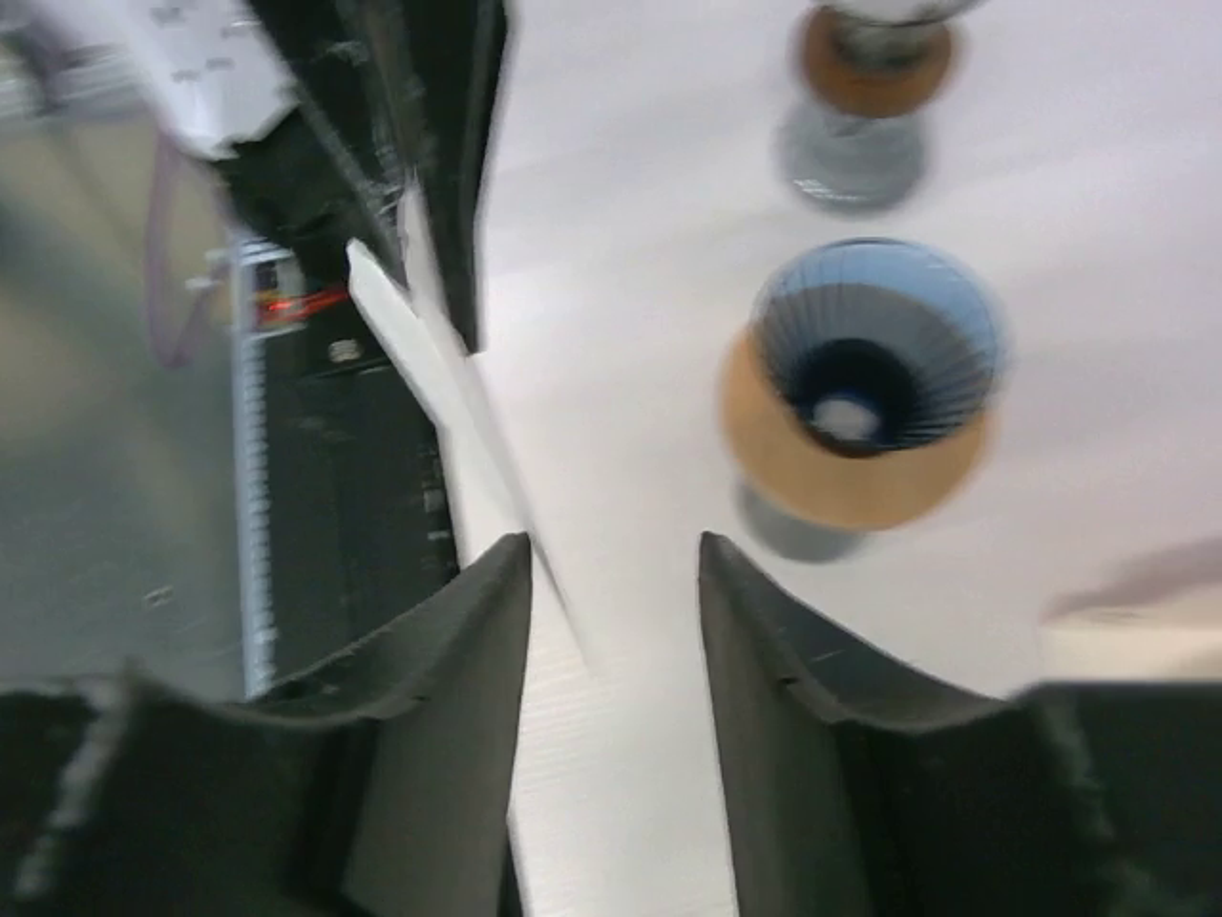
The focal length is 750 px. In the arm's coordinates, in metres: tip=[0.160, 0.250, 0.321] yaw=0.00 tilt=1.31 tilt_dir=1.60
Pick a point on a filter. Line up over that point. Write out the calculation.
Filter: pixel (863, 371)
Going straight down, the gripper lands at: (664, 710)
Error right in the picture ≈ 0.101 m
Error up in the picture ≈ 0.137 m
Picture right, in the arm's axes = (cos(yaw), sin(yaw)) = (cos(0.00), sin(0.00)) = (1.000, 0.000)
Picture up, in the arm's axes = (-sin(yaw), cos(yaw)) = (0.000, 1.000)
Move = error right × picture right + error up × picture up = 0.101 × (1.000, 0.000) + 0.137 × (0.000, 1.000) = (0.101, 0.137) m
New position = tip + move = (0.160, 0.250) + (0.101, 0.137) = (0.261, 0.387) m
Length of the move = √(0.101² + 0.137²) = 0.170 m
Lined up already (within 0.02 m)? 0.170 ≥ 0.02, so no
